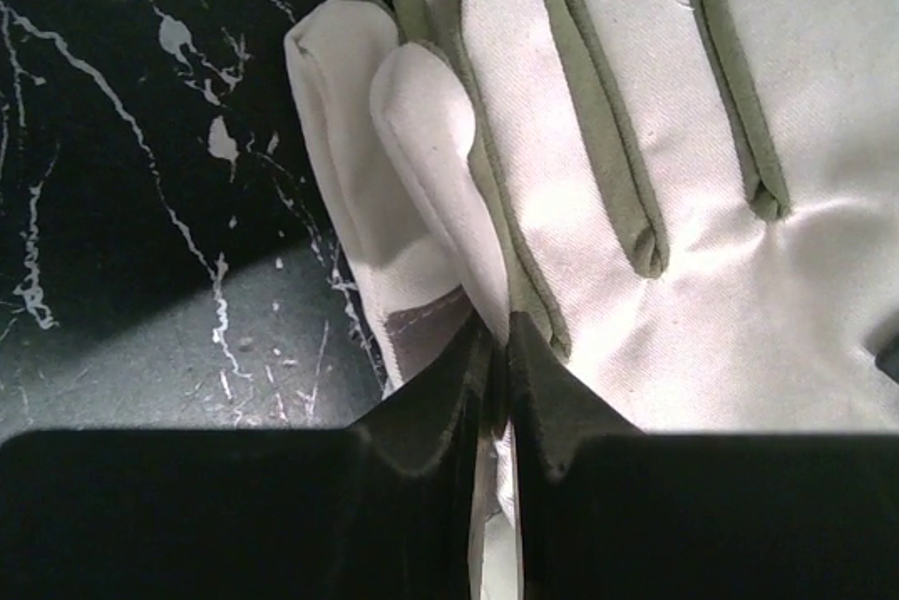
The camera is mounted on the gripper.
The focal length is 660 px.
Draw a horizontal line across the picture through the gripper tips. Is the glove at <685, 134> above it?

yes

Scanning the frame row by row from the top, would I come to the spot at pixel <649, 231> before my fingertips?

yes

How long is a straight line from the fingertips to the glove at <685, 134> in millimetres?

60 mm

